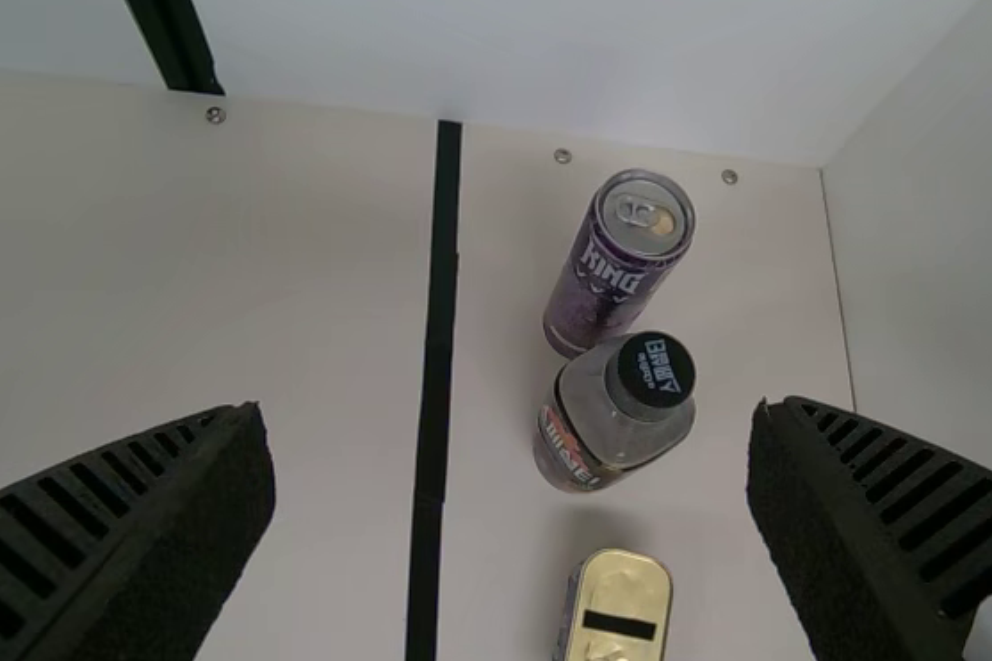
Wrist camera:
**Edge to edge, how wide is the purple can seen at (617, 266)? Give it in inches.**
For the purple can seen at (617, 266), the width is 2.1 inches.

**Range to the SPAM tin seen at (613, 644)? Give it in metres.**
In camera coordinates, the SPAM tin seen at (613, 644) has a depth of 0.395 metres.

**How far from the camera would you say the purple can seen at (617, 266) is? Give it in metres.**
The distance from the camera to the purple can seen at (617, 266) is 0.370 metres.

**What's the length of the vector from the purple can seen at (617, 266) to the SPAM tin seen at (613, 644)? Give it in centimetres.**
Measured in 3D, the distance from the purple can seen at (617, 266) to the SPAM tin seen at (613, 644) is 21.1 centimetres.

